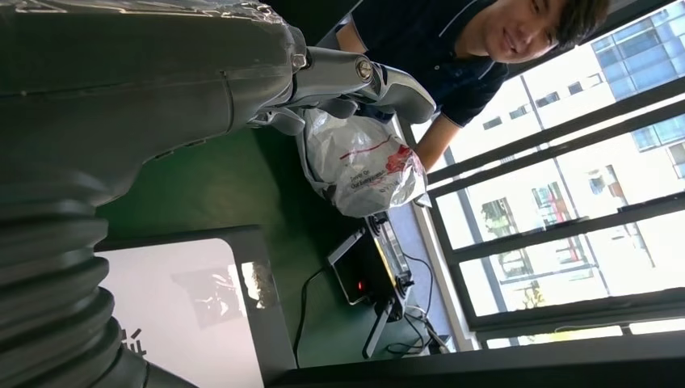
<question>Work out how far the package located at (364, 161) is from the spot at pixel (577, 173). A rough figure will do. (Use 'none' if it's out of view.)</question>
<answer>2.6 m</answer>
